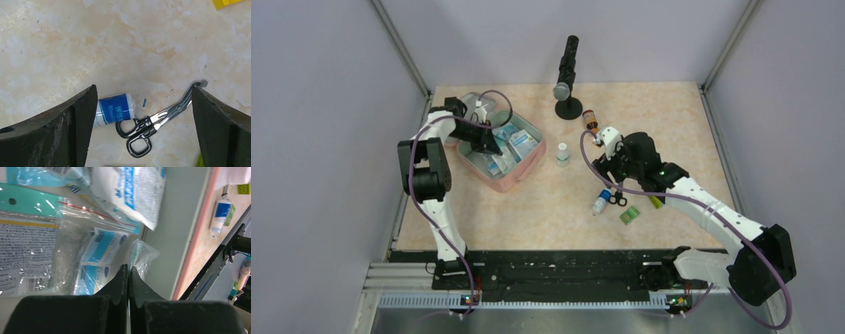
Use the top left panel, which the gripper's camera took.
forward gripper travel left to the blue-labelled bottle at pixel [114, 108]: 3.9 centimetres.
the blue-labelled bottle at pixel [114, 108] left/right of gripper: Left.
